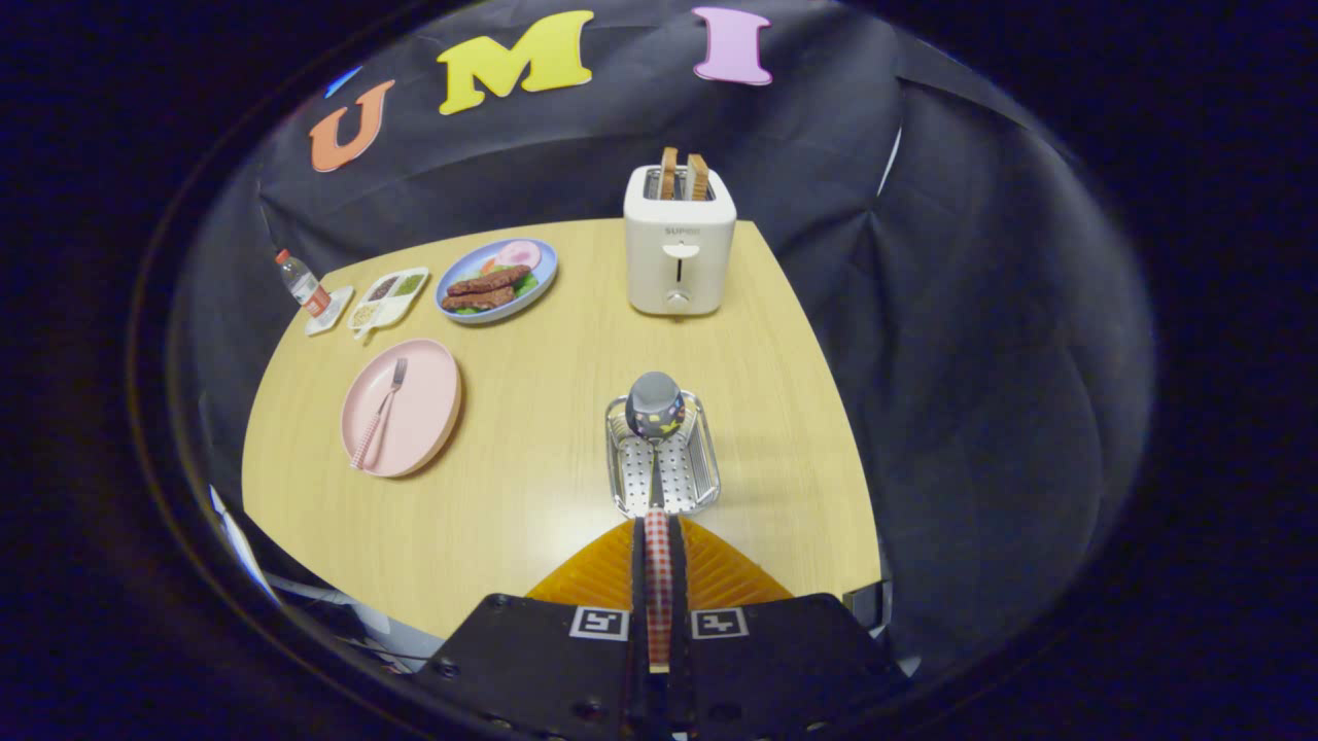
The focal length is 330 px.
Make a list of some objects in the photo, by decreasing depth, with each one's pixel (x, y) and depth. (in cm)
1. blue plate: [467, 267]; 47.2 cm
2. grilled sausage: [492, 281]; 41.4 cm
3. grilled sausage: [485, 301]; 39.5 cm
4. white toaster: [679, 249]; 32.8 cm
5. bread slice: [697, 171]; 32.2 cm
6. pink plate: [420, 417]; 31.7 cm
7. metal wire basket: [690, 480]; 29.6 cm

